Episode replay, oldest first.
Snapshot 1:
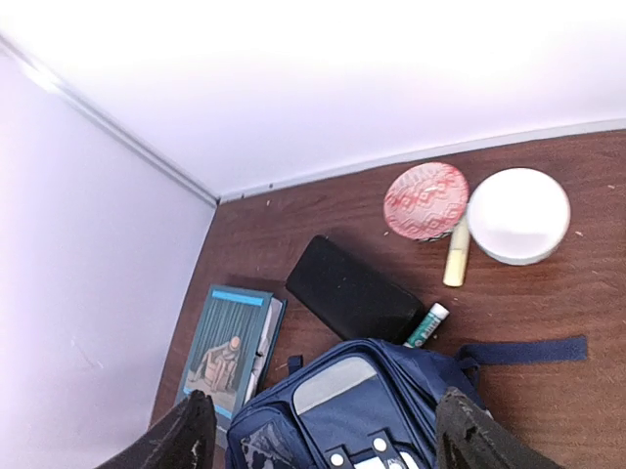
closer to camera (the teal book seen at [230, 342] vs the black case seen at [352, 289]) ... The black case
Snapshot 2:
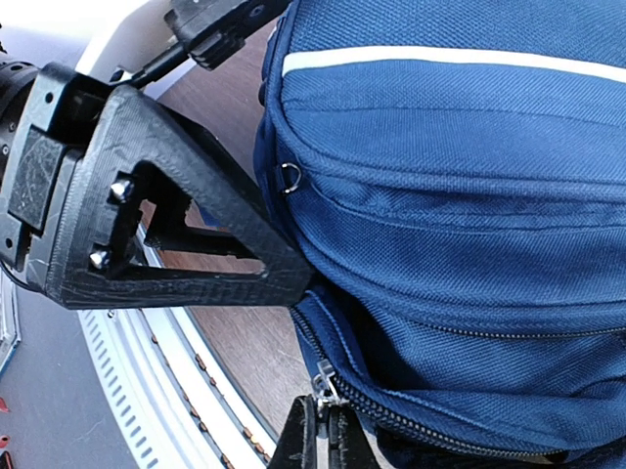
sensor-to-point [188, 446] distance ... 8.2 inches
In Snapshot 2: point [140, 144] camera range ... 2.7 inches
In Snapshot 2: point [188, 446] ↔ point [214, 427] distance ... 1.2 inches
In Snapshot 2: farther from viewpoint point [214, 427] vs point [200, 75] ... Point [200, 75]
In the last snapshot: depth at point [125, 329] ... 10.7 inches
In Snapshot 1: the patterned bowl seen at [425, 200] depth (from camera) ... 17.2 inches
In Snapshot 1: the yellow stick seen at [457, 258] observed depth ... 15.6 inches
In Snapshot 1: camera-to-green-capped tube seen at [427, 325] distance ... 14.7 inches
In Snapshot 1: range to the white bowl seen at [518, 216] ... 12.9 inches
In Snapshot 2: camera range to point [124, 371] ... 9.9 inches
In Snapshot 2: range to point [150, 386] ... 9.4 inches
